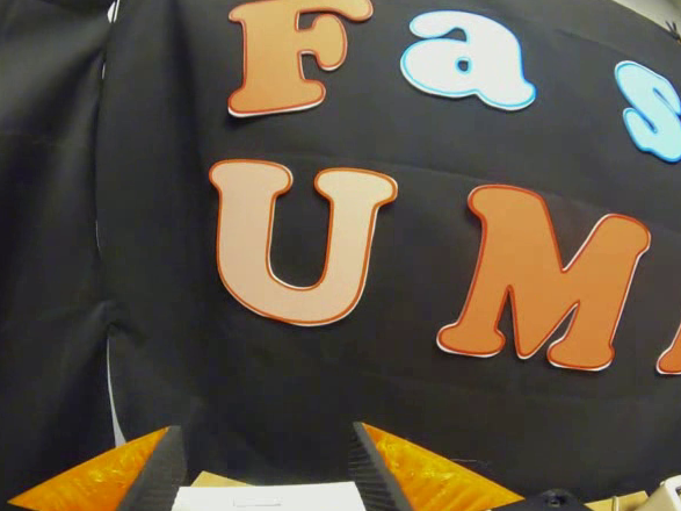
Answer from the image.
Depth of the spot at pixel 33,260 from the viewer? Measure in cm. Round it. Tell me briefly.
I'd say 52 cm.
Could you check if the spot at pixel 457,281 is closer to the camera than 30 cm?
no
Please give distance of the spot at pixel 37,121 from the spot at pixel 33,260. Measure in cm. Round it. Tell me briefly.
Estimated: 32 cm.
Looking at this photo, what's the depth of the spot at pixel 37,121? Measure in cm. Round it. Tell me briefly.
It's roughly 50 cm from the lens.
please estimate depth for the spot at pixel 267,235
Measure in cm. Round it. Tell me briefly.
Around 65 cm.
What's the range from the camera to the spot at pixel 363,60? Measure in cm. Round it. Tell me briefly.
Approximately 57 cm.
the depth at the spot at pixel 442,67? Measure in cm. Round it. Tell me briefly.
The depth is 54 cm.
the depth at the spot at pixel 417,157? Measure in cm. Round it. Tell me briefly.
56 cm, roughly.
